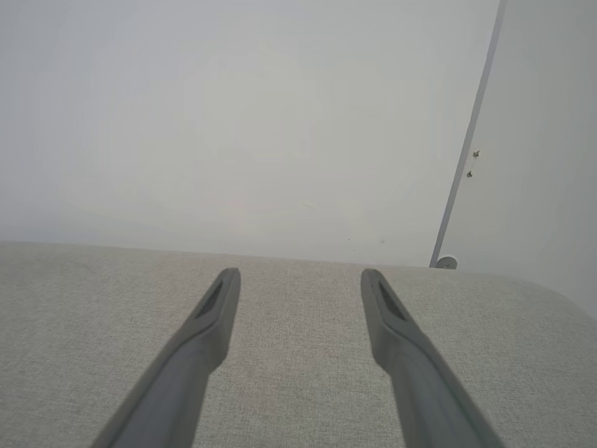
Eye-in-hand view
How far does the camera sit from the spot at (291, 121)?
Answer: ~50.3cm.
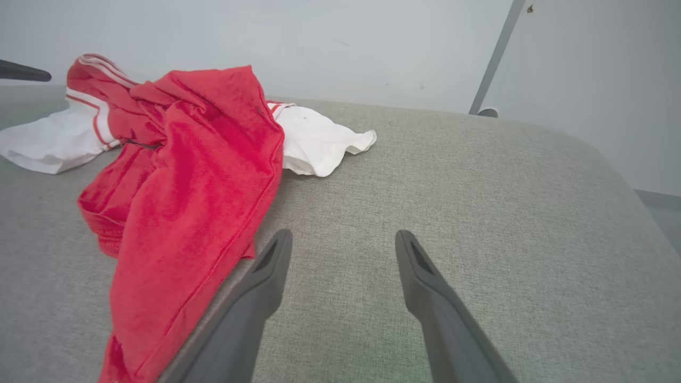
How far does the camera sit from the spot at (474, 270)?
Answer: ~18.2cm.
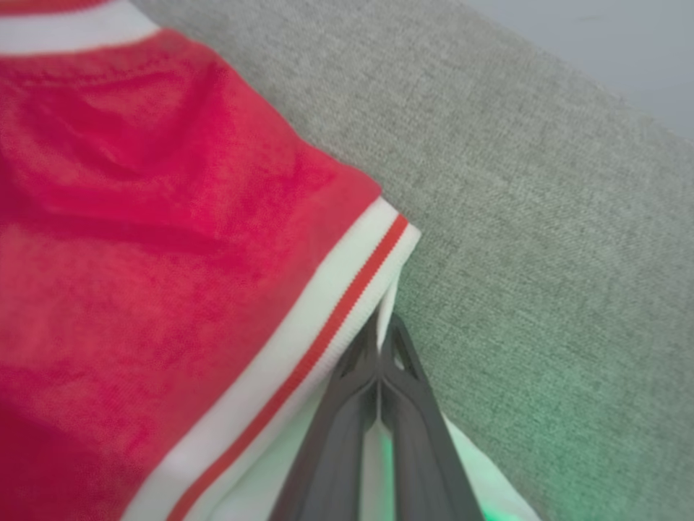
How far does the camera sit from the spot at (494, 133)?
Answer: ~11.0cm.
